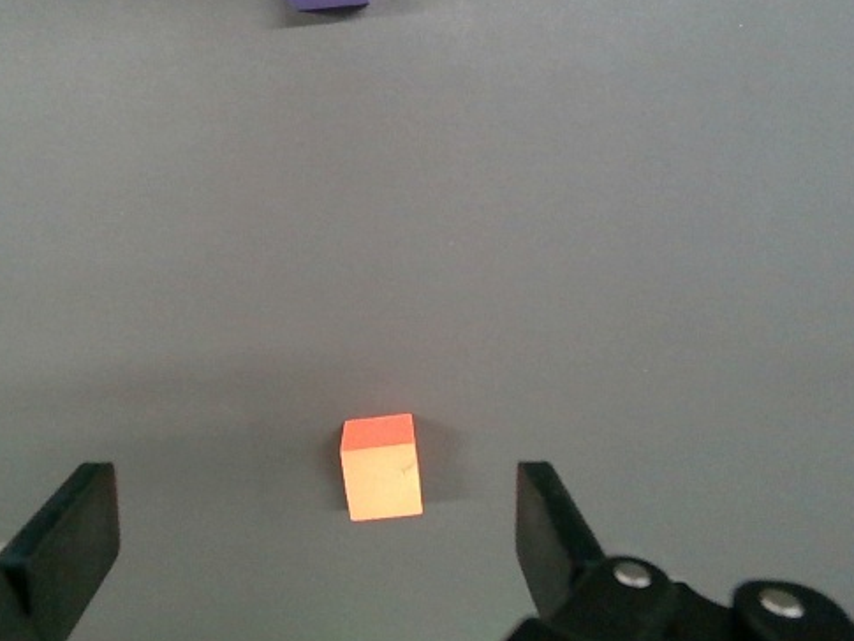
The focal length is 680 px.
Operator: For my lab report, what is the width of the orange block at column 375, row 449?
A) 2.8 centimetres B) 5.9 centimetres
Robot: B
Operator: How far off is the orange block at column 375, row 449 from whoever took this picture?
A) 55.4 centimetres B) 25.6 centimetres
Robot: A
